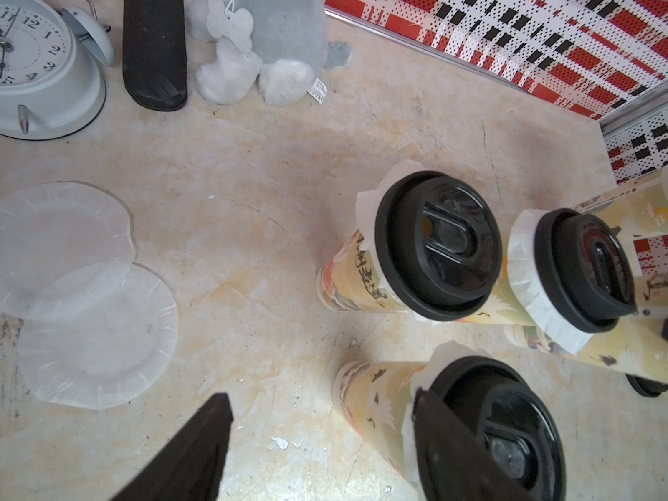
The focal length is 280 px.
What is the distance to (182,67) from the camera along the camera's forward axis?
0.992 feet

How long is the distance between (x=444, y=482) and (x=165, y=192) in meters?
0.32

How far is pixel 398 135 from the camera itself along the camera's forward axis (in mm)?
432

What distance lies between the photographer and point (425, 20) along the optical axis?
51.5 cm

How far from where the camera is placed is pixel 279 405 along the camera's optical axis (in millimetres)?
282

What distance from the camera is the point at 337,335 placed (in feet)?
1.05

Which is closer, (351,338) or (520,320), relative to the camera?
(520,320)

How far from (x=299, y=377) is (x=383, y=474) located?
0.13 meters

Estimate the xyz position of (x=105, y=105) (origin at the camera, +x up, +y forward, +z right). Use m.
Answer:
(0.146, 0.287, -0.244)

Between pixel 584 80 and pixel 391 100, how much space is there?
19.08 inches

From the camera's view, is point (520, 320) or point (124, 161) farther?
point (124, 161)

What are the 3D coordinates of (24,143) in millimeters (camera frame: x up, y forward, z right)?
(95, 253, -295)

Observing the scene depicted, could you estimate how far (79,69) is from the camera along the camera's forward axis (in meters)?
0.25

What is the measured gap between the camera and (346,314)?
332mm

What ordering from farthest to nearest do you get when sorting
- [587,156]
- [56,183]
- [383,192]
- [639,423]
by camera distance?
[587,156]
[639,423]
[56,183]
[383,192]

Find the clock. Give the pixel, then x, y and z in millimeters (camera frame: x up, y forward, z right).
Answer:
(2, 48), at (162, 226, -284)

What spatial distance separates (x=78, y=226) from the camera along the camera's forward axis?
0.25 m

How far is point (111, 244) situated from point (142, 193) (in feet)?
0.18
